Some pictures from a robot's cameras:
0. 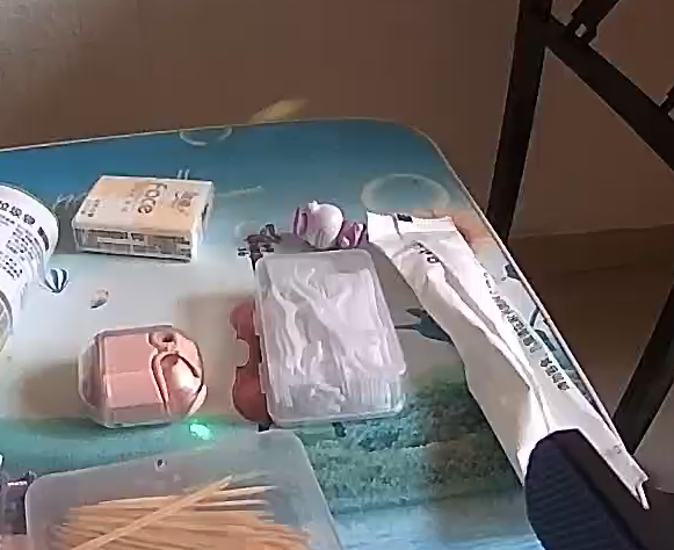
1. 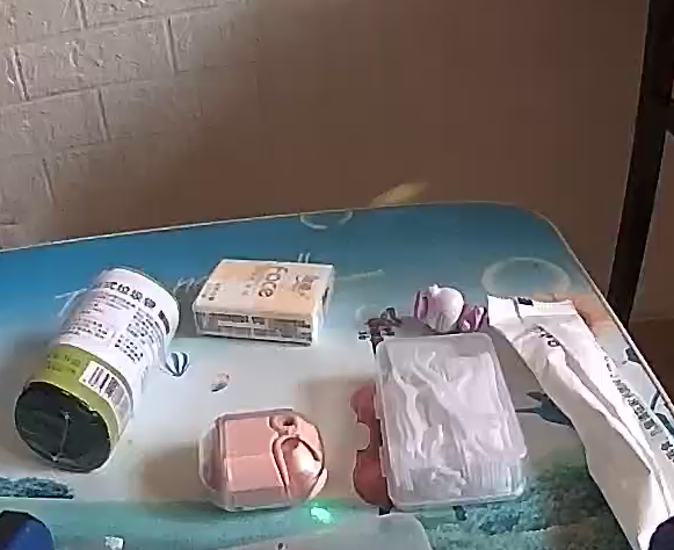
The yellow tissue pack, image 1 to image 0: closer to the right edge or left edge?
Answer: left edge
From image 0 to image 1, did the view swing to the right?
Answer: no
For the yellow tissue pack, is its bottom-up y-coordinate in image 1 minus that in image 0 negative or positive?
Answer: negative
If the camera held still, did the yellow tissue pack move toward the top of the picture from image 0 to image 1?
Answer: no
